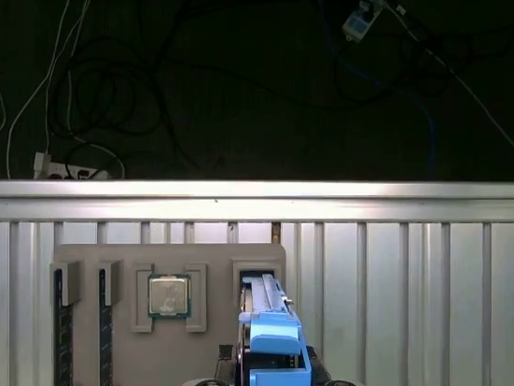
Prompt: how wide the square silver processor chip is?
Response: about 0.035 meters

